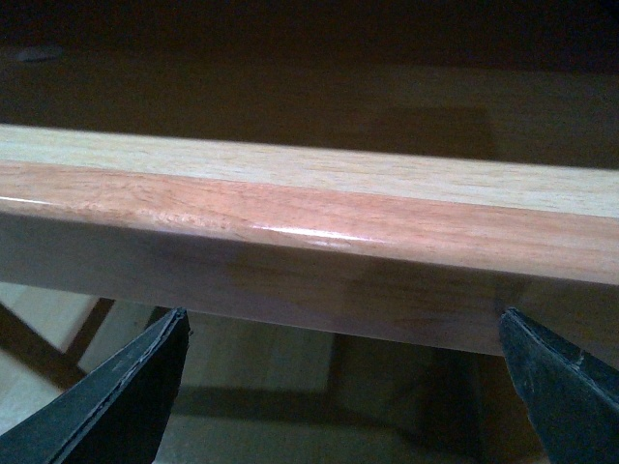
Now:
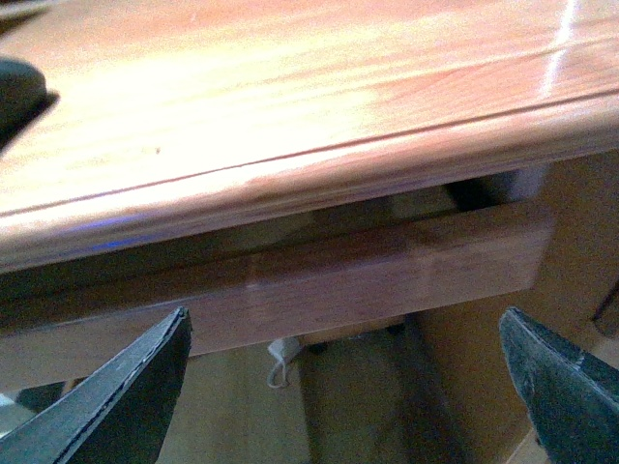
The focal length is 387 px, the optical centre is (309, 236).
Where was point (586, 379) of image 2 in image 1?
on the gripper
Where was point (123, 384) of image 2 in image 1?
on the gripper
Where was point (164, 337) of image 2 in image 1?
on the gripper
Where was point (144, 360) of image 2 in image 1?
on the gripper
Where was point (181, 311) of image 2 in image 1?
on the gripper
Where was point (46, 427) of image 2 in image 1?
on the gripper
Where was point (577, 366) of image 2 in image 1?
on the gripper
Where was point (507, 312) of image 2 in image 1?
on the gripper
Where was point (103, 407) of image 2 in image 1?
on the gripper
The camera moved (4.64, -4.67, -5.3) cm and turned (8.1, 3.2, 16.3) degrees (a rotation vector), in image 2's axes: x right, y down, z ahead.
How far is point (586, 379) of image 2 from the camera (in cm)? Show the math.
Match in image 1: it moves with the camera, so can't triangulate
Depth: about 7.4 cm
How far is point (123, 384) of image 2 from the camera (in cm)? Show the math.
Match in image 1: it moves with the camera, so can't triangulate
Depth: about 7.1 cm
